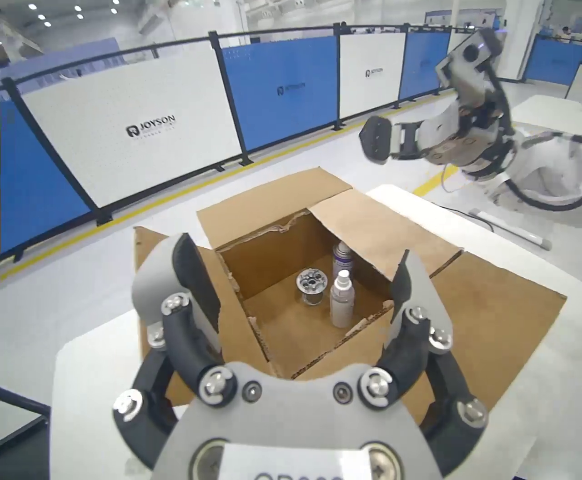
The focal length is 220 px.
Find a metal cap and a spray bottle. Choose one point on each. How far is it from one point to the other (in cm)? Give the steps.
Metal cap: at (311, 284), depth: about 41.7 cm
Spray bottle: at (342, 298), depth: about 33.8 cm
Gap across the image: about 4.3 cm
Depth gap = 41.7 - 33.8 = 7.9 cm
Total distance = sqrt(gap across the image^2 + depth gap^2) = sqrt(4.3^2 + 7.9^2) = 9.0 cm
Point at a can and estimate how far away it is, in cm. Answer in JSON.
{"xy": [342, 255], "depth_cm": 39.2}
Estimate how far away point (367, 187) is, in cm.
183.6
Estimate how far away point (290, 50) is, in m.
2.132
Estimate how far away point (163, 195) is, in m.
2.086
